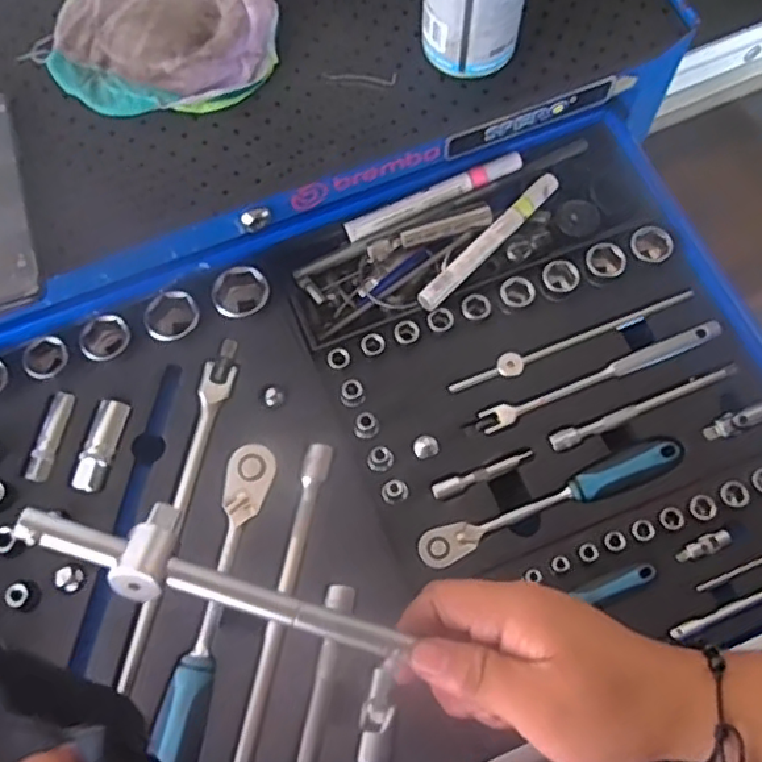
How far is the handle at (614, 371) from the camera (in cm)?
52.1
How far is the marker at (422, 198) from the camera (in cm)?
56.0
